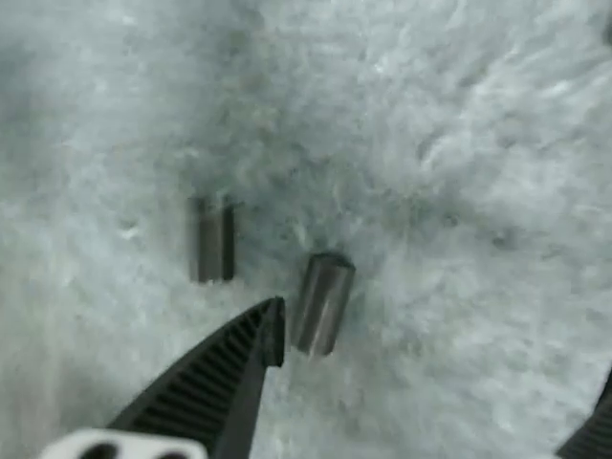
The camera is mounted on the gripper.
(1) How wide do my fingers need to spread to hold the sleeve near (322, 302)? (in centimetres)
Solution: 1.8 centimetres
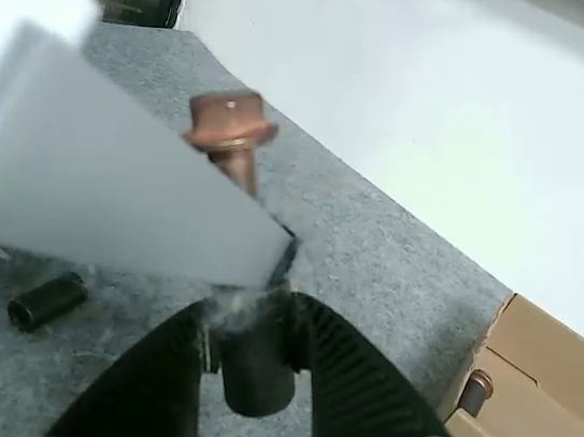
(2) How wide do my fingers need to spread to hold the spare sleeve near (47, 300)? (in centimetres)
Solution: 1.9 centimetres
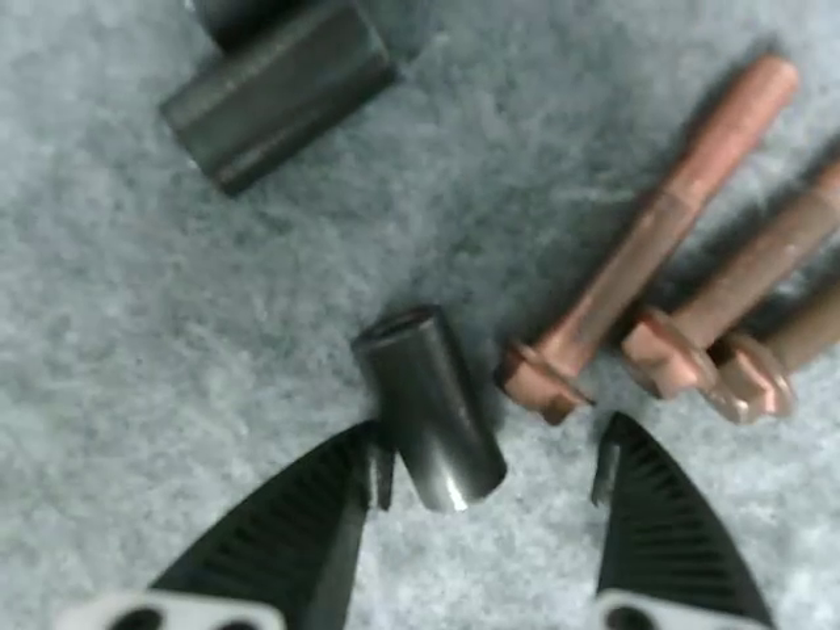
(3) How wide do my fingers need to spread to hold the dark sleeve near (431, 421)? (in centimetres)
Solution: 1.8 centimetres
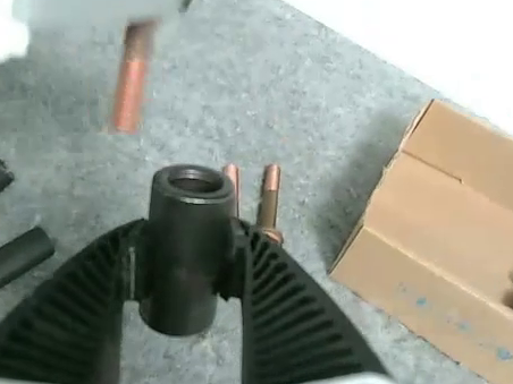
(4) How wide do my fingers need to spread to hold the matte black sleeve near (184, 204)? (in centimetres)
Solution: 2.0 centimetres
